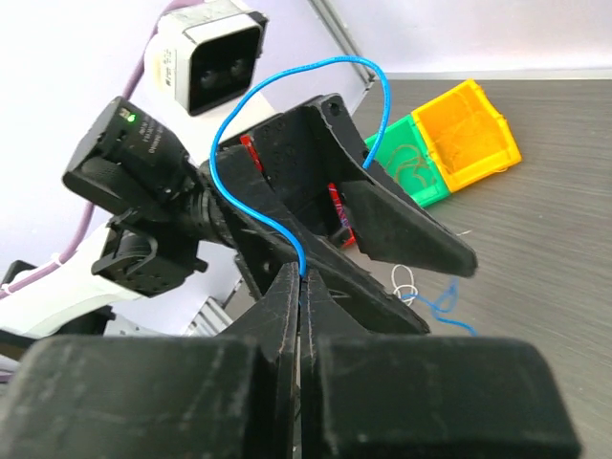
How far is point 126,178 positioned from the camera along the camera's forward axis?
0.223 m

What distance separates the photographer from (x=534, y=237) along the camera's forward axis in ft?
1.805

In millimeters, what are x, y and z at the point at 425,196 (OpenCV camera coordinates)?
(205, -57, 652)

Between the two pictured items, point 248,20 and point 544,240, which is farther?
point 544,240

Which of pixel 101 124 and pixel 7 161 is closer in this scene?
pixel 101 124

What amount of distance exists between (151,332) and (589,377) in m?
0.807

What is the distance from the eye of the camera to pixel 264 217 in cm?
16.6

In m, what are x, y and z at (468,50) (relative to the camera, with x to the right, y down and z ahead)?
(0.330, -0.368, 0.763)

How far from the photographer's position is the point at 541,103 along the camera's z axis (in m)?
0.651

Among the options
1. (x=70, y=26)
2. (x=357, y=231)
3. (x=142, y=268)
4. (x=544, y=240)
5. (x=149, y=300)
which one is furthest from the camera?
(x=149, y=300)

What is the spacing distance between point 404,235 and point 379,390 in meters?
0.178

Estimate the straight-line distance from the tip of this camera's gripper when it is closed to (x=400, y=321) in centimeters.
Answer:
5.1

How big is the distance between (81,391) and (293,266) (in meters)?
0.115

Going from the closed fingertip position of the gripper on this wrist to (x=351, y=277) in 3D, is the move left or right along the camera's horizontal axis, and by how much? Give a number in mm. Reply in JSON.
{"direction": "right", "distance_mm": 22}

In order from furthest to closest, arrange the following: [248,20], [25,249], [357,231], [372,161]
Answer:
[25,249] → [357,231] → [372,161] → [248,20]

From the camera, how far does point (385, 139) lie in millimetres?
753

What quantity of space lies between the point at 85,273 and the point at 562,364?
541 mm

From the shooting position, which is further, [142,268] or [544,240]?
[544,240]

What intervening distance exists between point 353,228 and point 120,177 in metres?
0.144

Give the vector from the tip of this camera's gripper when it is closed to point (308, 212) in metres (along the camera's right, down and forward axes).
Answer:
(0.003, -0.027, 0.069)

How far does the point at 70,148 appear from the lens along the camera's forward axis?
669 millimetres

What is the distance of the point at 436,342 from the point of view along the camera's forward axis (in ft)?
0.113

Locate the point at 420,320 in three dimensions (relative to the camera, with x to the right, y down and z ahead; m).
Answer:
(0.050, 0.040, 0.165)

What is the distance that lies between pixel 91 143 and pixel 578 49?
2.489ft

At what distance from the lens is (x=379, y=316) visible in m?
0.168

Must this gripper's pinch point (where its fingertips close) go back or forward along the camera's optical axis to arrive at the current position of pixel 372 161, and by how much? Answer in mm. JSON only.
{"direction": "forward", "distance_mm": 59}

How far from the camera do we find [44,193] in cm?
67.0
